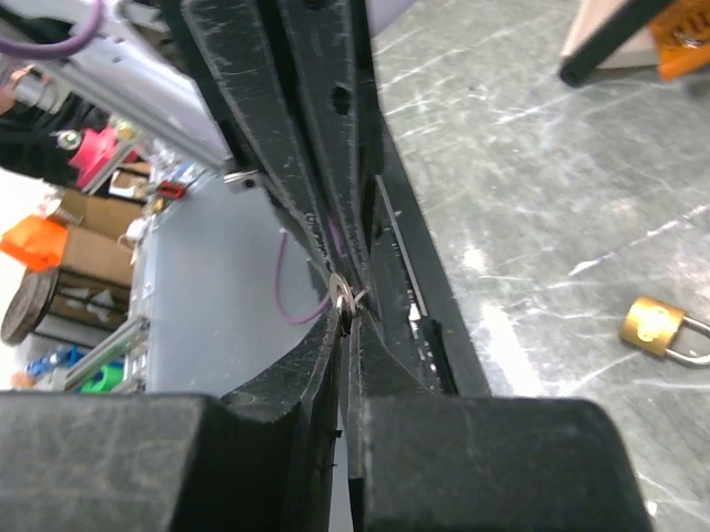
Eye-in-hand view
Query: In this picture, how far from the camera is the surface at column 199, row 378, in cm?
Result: The camera is 63.5 centimetres from the surface at column 199, row 378.
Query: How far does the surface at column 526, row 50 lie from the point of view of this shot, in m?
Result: 0.490 metres, roughly.
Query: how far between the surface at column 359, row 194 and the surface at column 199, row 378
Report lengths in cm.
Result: It comes to 56.1 centimetres.
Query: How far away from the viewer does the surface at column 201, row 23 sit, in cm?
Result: Somewhere near 13.6 centimetres.
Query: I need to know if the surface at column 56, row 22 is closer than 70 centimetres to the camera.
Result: Yep
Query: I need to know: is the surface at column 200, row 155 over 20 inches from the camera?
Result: Yep
